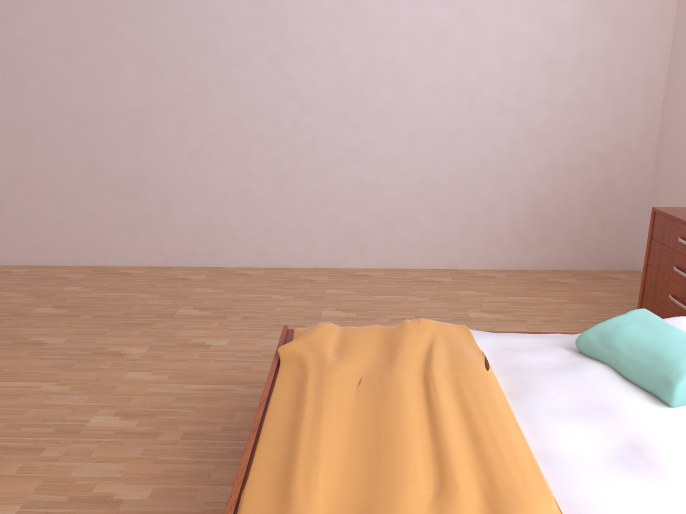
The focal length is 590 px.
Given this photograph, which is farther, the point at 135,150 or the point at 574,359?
the point at 135,150

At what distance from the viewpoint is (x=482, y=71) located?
375 cm

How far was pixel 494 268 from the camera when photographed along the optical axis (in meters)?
4.10

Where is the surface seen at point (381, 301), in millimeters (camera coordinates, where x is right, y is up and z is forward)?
(226, -262, 3493)

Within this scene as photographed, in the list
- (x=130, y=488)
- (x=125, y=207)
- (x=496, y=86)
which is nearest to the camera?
(x=130, y=488)

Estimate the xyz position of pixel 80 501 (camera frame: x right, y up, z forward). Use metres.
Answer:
(-0.80, -0.75, 1.81)

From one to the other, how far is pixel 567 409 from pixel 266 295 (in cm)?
217

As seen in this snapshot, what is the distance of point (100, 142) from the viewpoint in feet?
12.9

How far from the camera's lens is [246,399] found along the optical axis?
240 cm

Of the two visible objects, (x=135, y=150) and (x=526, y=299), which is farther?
(x=135, y=150)

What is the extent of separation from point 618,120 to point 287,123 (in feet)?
6.98

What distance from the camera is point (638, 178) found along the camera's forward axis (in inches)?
154

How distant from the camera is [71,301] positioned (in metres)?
3.49

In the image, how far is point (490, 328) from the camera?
3101 mm

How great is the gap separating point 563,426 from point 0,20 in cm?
398

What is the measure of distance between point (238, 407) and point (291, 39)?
2.40 metres

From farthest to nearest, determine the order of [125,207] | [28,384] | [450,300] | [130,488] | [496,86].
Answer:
[125,207]
[496,86]
[450,300]
[28,384]
[130,488]

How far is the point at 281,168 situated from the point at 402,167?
804 mm

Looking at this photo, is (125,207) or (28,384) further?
(125,207)

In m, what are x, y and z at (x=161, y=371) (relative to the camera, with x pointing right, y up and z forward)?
(-0.81, -0.51, 2.64)

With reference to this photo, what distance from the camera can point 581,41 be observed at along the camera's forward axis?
3681 mm

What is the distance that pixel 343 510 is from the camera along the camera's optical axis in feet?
4.28

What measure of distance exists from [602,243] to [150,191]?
10.1 feet
